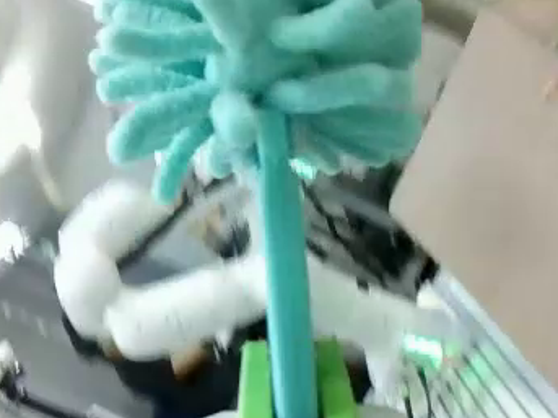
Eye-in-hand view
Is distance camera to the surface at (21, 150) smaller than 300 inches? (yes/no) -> Yes
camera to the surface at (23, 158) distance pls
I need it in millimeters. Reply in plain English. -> Relative to the camera, the surface at (23, 158) sits at a depth of 4542 millimeters.
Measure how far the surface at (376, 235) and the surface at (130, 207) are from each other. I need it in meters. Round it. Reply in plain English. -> The real-world distance between the surface at (376, 235) and the surface at (130, 207) is approximately 1.86 meters.
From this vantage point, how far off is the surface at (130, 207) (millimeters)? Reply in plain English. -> The distance from the camera to the surface at (130, 207) is 1053 millimeters.
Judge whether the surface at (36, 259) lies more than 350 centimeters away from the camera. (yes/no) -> Yes
